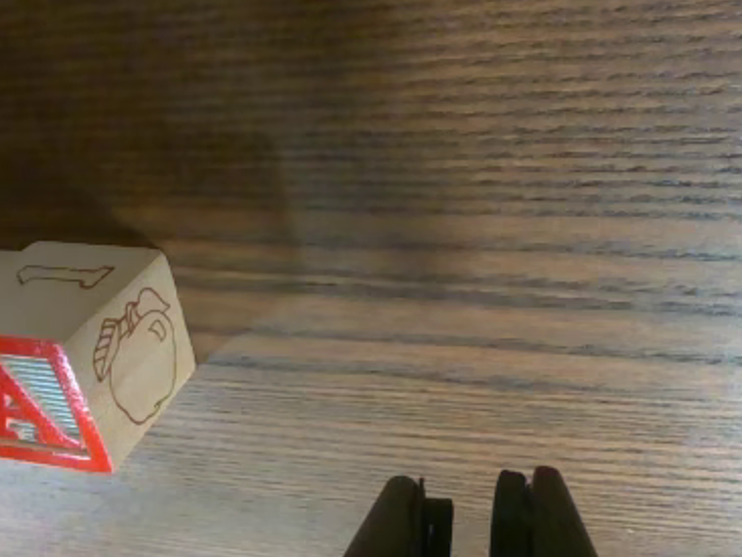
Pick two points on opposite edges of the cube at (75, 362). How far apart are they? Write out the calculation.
Real size: about 4.4 cm
Endpoints: (16, 258), (127, 454)
Size in pixels = sqrt((127 - 16)^2 + (454 - 258)^2) = 225 px
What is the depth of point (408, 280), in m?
0.119
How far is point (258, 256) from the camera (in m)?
0.123
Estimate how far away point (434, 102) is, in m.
0.101
